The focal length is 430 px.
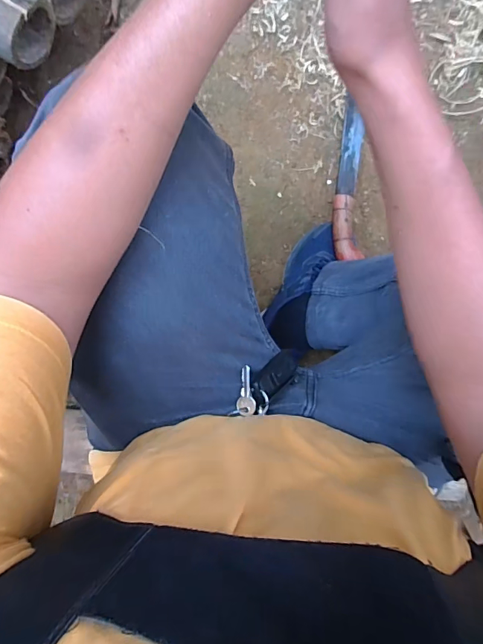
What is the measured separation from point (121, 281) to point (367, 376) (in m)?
0.300

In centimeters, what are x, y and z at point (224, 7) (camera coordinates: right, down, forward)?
(-0.9, -16.7, 23.1)

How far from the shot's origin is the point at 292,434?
399 mm

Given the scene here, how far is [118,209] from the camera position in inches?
11.17

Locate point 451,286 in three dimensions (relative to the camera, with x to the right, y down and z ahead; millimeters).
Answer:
(144, -25, 298)

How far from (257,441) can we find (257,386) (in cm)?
9.9

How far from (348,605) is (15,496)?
172 millimetres

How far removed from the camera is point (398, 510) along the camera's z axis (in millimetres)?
278

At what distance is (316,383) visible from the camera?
1.628 feet

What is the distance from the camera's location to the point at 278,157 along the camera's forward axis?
30.29 inches

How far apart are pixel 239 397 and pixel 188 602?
26.3cm

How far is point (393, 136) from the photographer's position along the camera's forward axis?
26.5cm

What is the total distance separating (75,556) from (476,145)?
89.2cm

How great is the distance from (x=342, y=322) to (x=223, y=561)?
0.435 m

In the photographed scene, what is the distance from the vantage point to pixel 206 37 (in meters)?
0.240

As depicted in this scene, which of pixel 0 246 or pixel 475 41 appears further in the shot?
pixel 475 41

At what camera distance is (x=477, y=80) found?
793 mm

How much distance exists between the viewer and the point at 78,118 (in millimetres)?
251

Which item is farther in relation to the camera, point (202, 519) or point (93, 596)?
point (202, 519)

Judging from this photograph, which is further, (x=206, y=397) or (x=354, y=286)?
(x=354, y=286)

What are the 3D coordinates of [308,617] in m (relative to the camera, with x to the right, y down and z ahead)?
(0.029, 0.129, 0.190)

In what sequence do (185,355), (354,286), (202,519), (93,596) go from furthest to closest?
(354,286) → (185,355) → (202,519) → (93,596)

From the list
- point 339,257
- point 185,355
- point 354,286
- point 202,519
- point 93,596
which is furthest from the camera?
point 339,257
